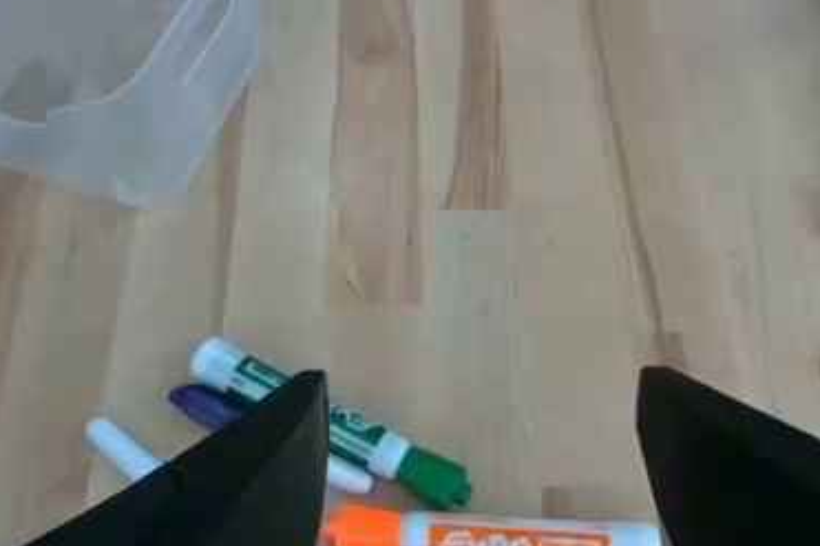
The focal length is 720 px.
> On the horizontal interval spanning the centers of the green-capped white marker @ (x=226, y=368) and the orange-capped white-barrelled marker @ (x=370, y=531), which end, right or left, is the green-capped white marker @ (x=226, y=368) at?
left
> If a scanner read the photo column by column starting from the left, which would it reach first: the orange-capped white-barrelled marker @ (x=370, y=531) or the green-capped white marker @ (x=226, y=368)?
the green-capped white marker
